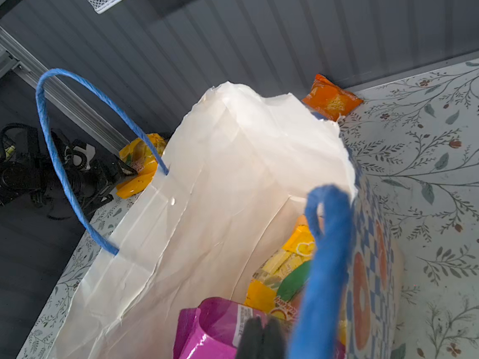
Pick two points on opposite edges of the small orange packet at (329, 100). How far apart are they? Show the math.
Real span ≈ 9.2 cm
Edge pixels: (311, 89), (350, 112)
Span in pixels = √((350 − 311)² + (112 − 89)²) = 45 px
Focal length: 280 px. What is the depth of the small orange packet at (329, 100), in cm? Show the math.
Depth = focal length × real span ÷ span in pixels = 280 × 9.2 ÷ 45 = 57.2 cm
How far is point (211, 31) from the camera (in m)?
0.598
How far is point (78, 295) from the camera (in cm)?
22.5
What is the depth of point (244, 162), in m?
0.325
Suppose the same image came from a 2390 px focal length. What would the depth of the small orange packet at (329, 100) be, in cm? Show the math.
Depth = focal length × real span ÷ span in pixels = 2390 × 9.2 ÷ 45 = 488.6 cm
